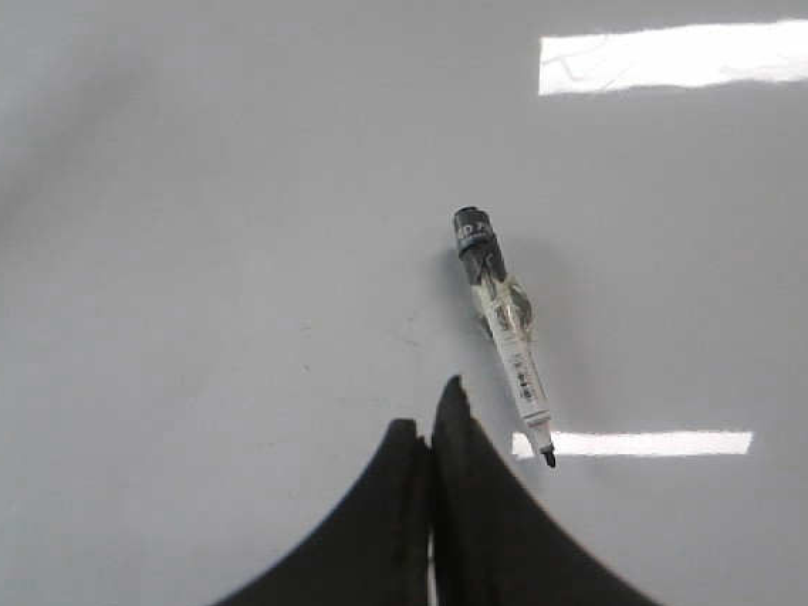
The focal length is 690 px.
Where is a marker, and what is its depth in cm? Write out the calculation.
Position in the image: (500, 298)
Endpoints: (467, 207), (549, 429)
Span in the image = √((549 − 467)² + (429 − 207)²) = 237 px
Actual span ≈ 12.0 cm
Depth = focal length × actual span ÷ span in the image = 690 × 12.0 ÷ 237 = 34.9 cm
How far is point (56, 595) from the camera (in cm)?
34.9
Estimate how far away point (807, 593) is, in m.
0.335
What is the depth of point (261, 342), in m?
0.375
